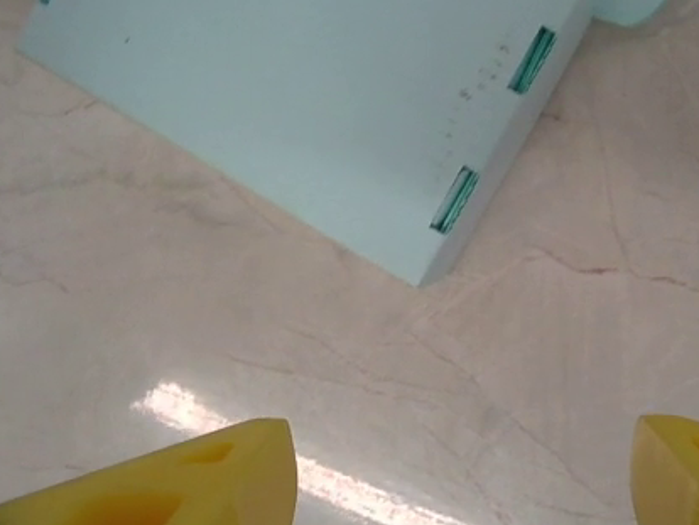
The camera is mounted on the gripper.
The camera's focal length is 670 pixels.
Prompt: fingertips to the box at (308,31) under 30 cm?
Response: yep

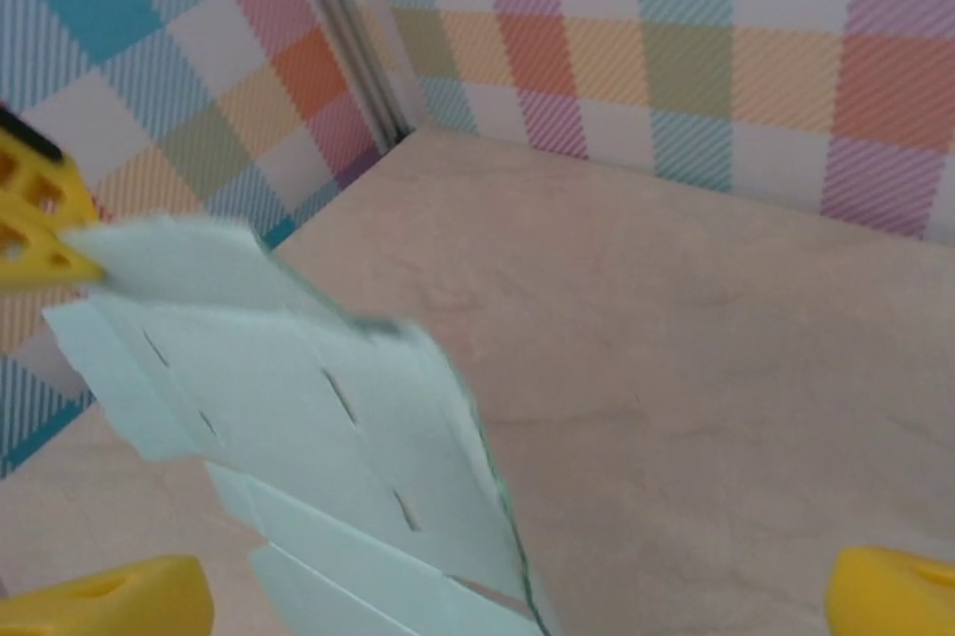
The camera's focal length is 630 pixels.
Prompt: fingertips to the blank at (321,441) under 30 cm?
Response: yep

